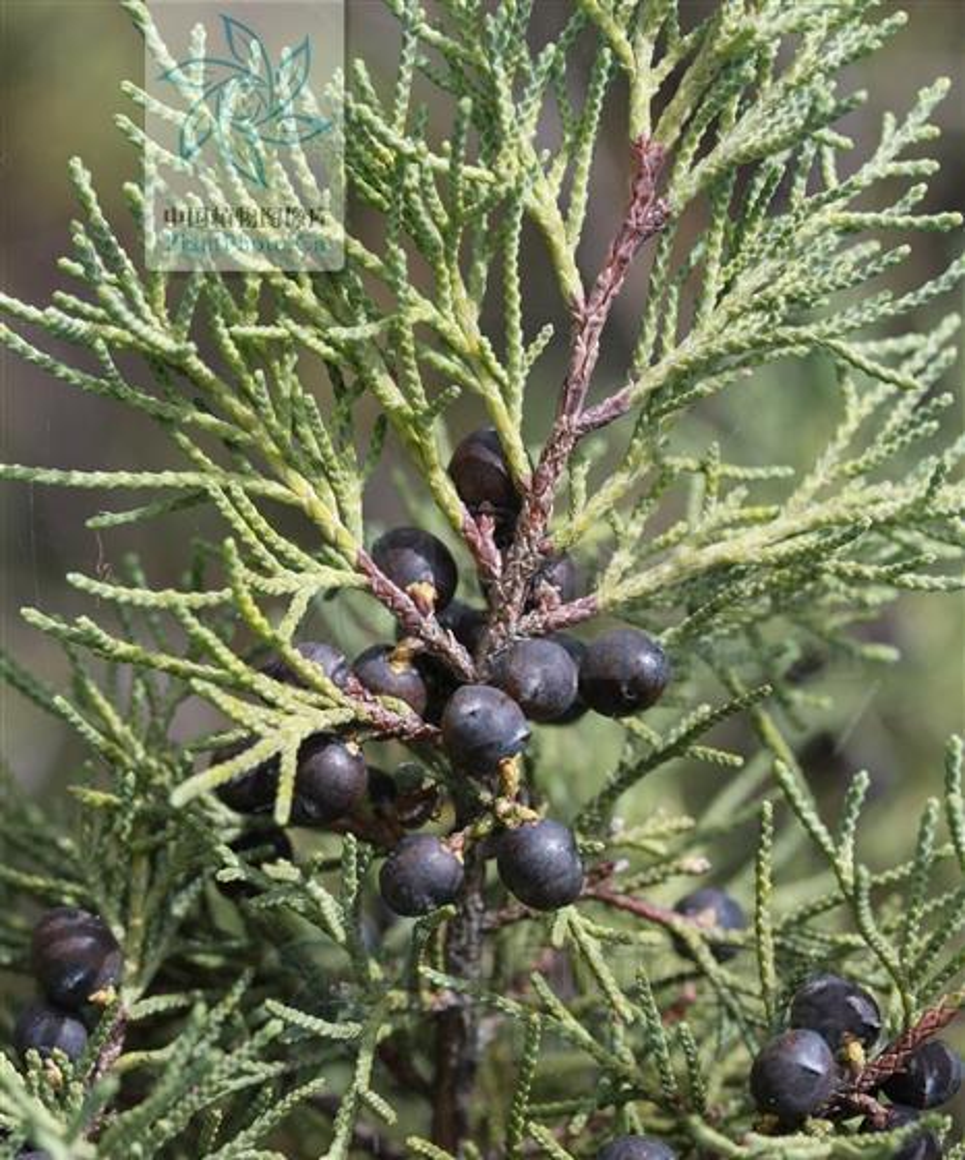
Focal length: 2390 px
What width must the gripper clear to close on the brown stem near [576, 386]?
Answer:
0.2 cm
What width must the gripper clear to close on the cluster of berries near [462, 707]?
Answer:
3.3 cm
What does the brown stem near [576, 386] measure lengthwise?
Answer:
4.0 cm
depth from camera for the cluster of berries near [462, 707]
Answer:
17.2 cm
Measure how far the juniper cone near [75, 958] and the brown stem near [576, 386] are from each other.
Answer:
6.0 cm
